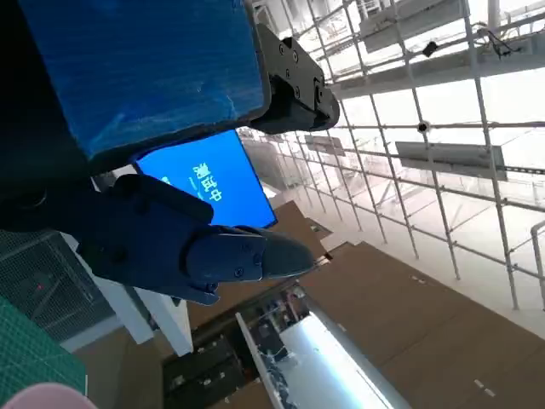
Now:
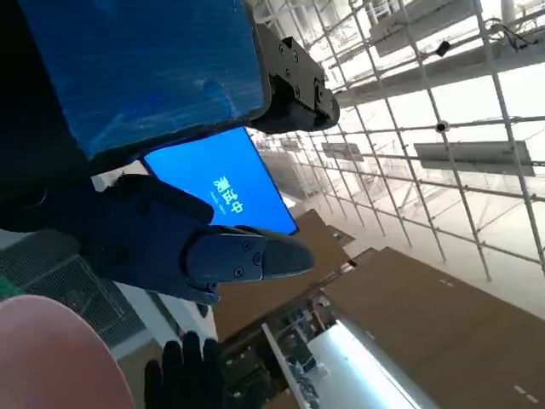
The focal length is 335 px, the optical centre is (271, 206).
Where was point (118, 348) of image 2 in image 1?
[85, 333]
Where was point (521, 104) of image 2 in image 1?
[500, 110]
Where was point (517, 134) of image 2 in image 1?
[494, 139]
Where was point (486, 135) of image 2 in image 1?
[465, 138]
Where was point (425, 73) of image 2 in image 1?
[411, 72]
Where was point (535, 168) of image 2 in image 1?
[508, 173]
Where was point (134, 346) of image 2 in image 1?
[102, 332]
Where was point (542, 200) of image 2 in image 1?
[513, 204]
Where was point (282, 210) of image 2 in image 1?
[262, 200]
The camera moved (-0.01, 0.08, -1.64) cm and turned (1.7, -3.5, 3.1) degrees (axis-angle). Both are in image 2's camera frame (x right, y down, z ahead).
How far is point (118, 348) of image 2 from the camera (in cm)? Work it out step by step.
In image 1: (85, 333)
Lens distortion: small
With the camera's turn undone = (85, 333) rotated by (-1.7, 3.5, -3.1) degrees = (116, 350)
Parallax in x = 116 - 118 = -2 px, too small to triangulate
Depth ≈ 121.4 cm
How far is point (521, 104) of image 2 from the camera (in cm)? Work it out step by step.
In image 1: (500, 110)
Lens distortion: small
With the camera's turn undone = (500, 110) rotated by (-1.7, 3.5, -3.1) degrees = (524, 103)
Parallax in x = 524 - 521 = 3 px, too small to triangulate
Depth ≈ 239.9 cm
